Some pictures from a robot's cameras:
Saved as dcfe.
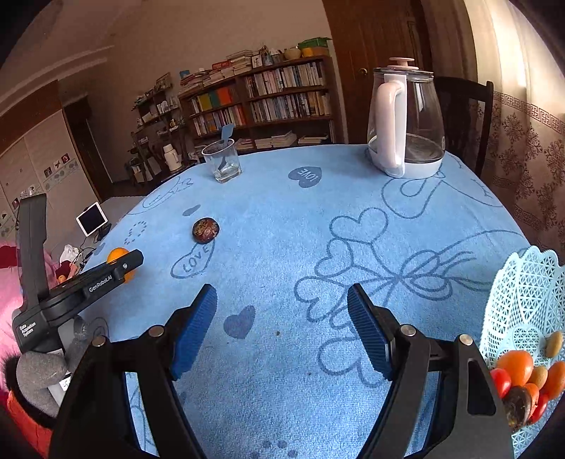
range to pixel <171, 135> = 1.9 m
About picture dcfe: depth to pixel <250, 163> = 0.5 m
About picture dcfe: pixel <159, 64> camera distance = 1.8 m
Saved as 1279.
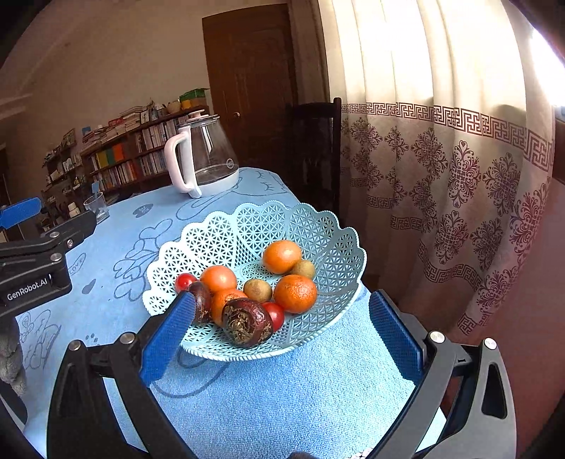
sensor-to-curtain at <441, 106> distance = 0.3 m
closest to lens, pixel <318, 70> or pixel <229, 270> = Pixel <229, 270>
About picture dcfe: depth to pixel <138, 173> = 2.9 m
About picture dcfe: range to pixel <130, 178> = 3.1 m
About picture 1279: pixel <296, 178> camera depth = 1.4 m
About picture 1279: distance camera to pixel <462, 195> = 0.3 m
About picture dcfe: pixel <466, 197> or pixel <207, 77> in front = Pixel <466, 197>
